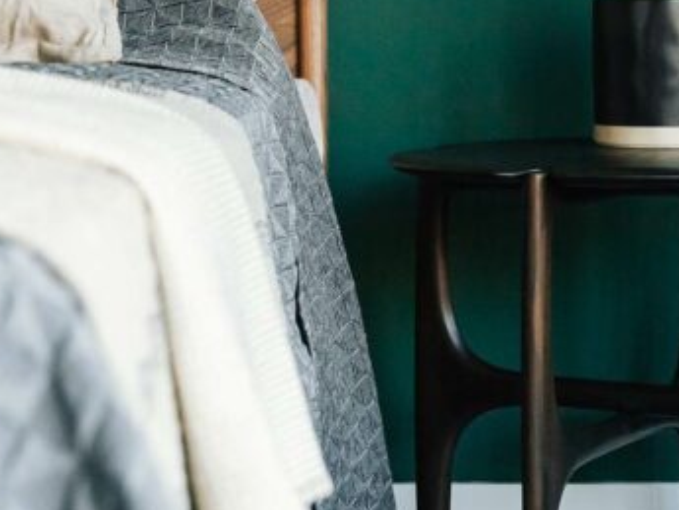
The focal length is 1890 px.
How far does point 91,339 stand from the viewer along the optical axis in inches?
45.6

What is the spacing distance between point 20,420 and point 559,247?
151 cm

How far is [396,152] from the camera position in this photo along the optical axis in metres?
2.53

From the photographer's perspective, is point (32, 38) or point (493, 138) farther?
point (493, 138)

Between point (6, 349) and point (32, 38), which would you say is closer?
point (6, 349)

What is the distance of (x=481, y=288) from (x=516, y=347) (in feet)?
0.31

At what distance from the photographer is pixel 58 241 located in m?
1.18

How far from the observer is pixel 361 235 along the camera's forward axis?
8.61 feet

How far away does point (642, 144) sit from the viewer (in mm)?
2270

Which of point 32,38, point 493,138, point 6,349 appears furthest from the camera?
point 493,138

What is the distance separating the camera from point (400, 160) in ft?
7.34

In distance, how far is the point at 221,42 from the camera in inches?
82.1

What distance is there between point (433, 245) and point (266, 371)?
879 mm

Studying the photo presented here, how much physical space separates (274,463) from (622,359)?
135 centimetres

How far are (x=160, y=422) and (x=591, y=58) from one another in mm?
1418

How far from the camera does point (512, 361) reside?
2598mm

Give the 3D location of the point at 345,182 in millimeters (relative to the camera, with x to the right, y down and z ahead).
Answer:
(9, -101, 2627)

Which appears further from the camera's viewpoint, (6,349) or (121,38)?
(121,38)

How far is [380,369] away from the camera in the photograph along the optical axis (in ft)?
8.61

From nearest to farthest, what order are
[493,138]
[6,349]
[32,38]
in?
1. [6,349]
2. [32,38]
3. [493,138]

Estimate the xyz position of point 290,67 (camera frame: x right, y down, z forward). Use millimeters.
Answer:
(-66, -254, 2564)

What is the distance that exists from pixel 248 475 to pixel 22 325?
0.22 meters

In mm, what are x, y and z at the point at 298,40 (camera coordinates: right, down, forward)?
(-56, -291, 2562)
